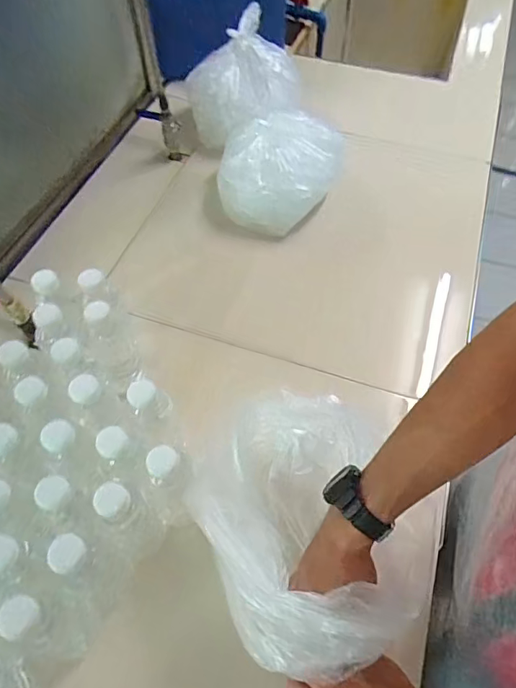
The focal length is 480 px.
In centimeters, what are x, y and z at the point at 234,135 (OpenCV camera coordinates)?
(-4.5, -40.2, 92.3)

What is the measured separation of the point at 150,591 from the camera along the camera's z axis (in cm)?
57.4

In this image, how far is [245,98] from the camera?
0.91 metres

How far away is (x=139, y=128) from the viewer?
3.375ft

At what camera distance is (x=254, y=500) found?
52.6 cm

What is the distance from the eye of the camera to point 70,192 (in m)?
0.96

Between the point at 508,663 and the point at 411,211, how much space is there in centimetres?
89.7

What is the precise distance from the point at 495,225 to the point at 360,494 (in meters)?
1.95

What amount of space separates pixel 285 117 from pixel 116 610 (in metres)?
0.80

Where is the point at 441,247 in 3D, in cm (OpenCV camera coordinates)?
(43.2, -22.7, 112.9)

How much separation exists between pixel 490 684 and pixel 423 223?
35.53 inches

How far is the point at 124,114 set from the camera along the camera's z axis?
1.02m

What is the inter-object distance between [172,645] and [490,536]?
0.37m

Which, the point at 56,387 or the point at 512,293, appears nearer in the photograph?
the point at 56,387

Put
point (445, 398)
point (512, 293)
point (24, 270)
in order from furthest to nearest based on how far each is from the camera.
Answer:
point (512, 293)
point (24, 270)
point (445, 398)

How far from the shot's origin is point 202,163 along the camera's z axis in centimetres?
98.5

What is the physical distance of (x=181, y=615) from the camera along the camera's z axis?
56.6 centimetres

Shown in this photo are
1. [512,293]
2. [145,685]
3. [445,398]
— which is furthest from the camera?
[512,293]

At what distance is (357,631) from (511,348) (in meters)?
0.26

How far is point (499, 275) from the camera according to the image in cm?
187.2

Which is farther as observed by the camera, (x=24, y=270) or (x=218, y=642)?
(x=24, y=270)

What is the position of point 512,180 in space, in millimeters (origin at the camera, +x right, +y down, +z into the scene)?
(1180, -756, 2221)

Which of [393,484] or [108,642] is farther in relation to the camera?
[108,642]
